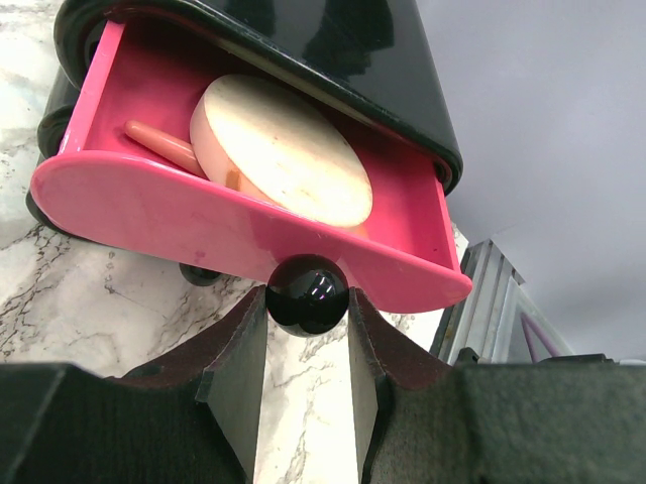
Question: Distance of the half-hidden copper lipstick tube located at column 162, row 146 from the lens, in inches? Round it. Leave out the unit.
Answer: 6

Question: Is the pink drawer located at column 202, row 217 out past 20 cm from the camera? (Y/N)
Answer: N.

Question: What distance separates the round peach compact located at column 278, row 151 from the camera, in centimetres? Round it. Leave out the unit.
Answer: 16

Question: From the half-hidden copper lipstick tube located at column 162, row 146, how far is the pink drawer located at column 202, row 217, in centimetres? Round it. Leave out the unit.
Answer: 5

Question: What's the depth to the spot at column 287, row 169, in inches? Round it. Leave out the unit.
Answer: 6

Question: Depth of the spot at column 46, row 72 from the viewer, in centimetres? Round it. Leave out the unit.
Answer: 28

